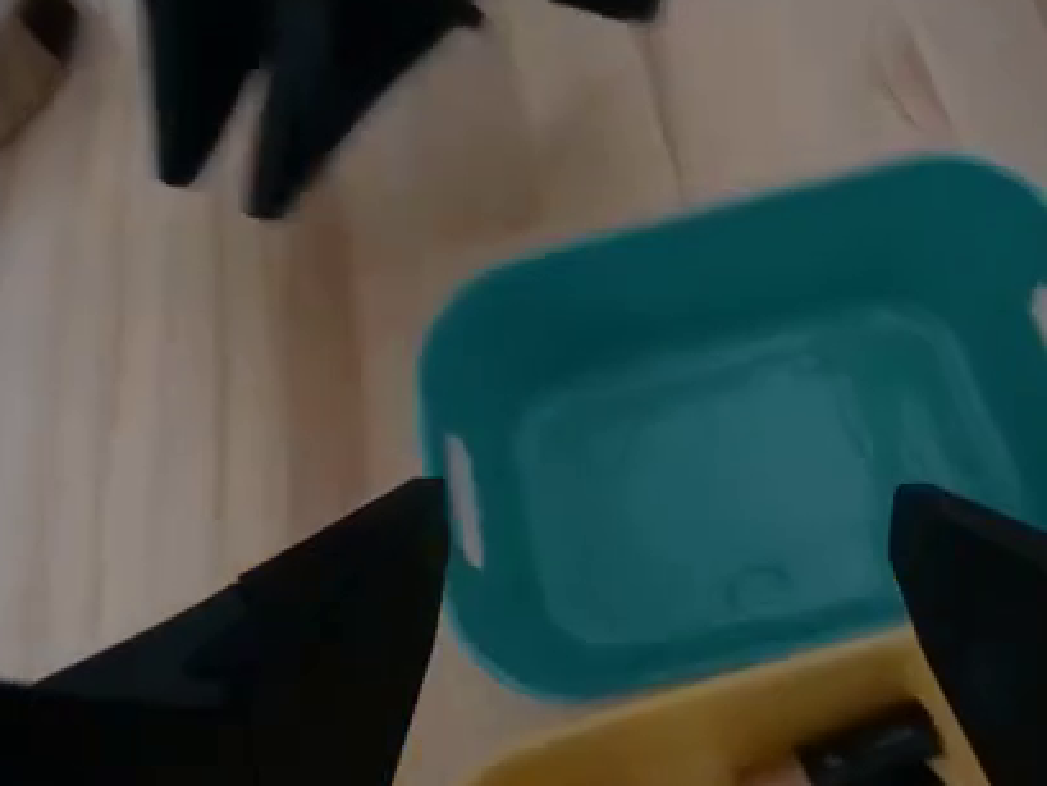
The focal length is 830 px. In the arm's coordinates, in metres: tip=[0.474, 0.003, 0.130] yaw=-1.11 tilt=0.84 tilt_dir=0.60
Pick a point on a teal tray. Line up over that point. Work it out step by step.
Teal tray: at (766, 357)
Where the gripper would land: (705, 656)
Gap right in the image ≈ 0.023 m
Gap up in the image ≈ 0.083 m
Image right, in the arm's axes = (cos(yaw), sin(yaw)) = (cos(-1.11), sin(-1.11)) = (0.445, -0.896)
Image up, in the arm's axes = (-sin(yaw), cos(yaw)) = (0.896, 0.445)
Move = gap right * image right + gap up * image up = 0.023 * (0.445, -0.896) + 0.083 * (0.896, 0.445) = (0.085, 0.016) m
Goal = tip + move = (0.474, 0.003) + (0.085, 0.016) = (0.559, 0.019) m
Distance to move = sqrt(0.085^2 + 0.016^2) = 0.086 m
Lined up before the move (within 0.02 m)? 0.086 >= 0.02, so no
